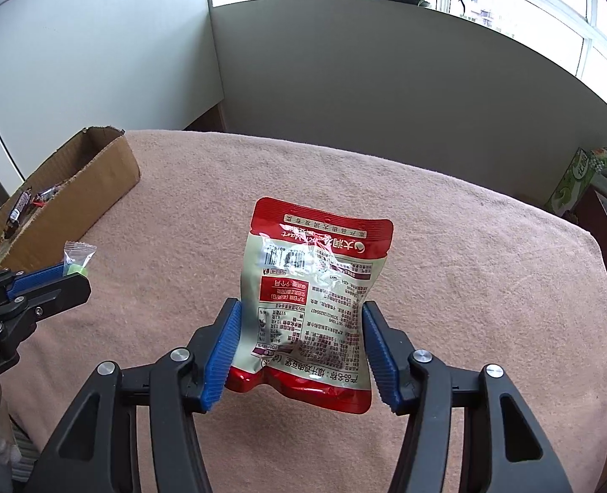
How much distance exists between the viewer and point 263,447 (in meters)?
0.112

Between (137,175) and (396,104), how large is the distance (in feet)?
1.995

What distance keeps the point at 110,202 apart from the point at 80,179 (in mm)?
54

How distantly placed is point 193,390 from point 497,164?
2.705 feet

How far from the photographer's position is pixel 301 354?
106 mm

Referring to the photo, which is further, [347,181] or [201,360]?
[347,181]

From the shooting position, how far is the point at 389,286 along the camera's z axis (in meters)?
0.174

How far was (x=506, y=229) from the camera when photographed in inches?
7.85

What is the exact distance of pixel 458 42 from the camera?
1.224 feet

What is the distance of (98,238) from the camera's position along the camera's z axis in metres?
0.206

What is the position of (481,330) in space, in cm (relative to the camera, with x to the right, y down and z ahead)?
(12.8, 6.1, 14.7)

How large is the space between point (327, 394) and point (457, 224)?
0.186m

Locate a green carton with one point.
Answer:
(584, 178)

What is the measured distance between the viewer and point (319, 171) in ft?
0.821

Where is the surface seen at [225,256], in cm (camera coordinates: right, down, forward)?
(-5.9, 0.8, 19.3)

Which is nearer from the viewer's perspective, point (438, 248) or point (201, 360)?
point (201, 360)

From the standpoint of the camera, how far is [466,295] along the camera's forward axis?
0.165 meters

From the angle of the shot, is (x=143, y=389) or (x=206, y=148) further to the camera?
(x=206, y=148)

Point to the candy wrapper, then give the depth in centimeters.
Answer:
(79, 251), 12.4 centimeters
